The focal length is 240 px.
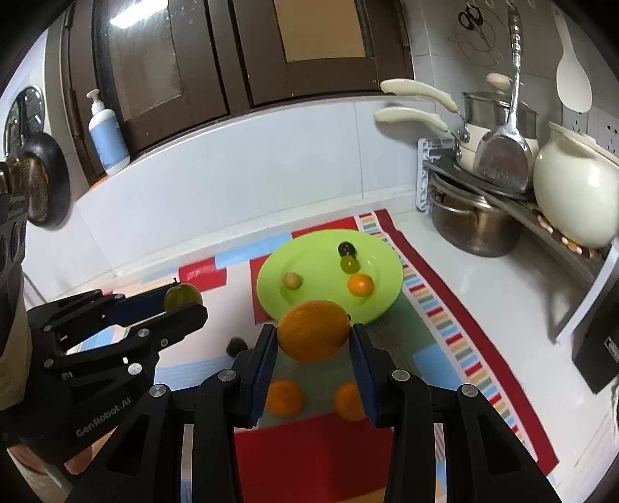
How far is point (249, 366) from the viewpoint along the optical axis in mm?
81

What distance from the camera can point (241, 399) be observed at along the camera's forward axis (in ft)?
0.221

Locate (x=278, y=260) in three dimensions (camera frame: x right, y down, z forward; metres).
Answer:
(-0.058, -0.008, 0.402)

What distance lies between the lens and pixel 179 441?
53 mm

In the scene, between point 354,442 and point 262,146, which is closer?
point 354,442

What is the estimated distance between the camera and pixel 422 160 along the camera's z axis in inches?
15.66

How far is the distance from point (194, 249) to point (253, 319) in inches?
8.29

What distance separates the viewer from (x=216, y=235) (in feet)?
1.437

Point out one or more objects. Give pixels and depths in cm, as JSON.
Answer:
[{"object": "white countertop", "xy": [464, 279], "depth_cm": 32.4}]

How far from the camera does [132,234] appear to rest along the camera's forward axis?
1.268 ft

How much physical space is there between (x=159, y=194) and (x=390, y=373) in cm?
45.4

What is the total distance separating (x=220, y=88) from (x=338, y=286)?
0.418m

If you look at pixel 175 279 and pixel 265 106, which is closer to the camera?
pixel 265 106

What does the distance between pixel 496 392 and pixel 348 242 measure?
12.21 inches

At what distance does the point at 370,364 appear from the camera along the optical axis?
0.081m

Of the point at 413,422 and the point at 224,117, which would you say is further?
the point at 224,117

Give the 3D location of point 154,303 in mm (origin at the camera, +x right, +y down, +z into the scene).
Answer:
(-110, 26, 138)

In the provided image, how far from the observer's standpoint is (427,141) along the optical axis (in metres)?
0.375
